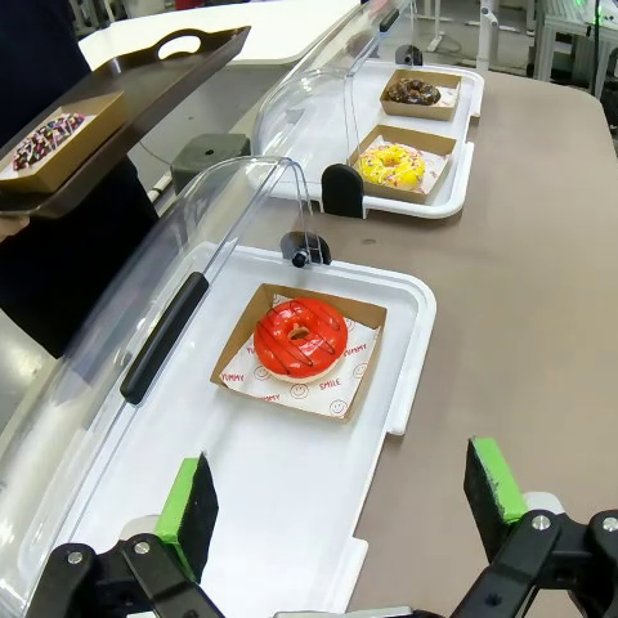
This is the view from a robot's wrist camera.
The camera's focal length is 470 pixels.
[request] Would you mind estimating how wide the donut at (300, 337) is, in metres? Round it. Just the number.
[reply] 0.09
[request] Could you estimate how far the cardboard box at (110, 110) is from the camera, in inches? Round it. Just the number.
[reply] 14
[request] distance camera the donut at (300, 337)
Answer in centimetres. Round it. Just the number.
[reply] 45
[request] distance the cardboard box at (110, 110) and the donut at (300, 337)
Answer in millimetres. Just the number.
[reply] 286
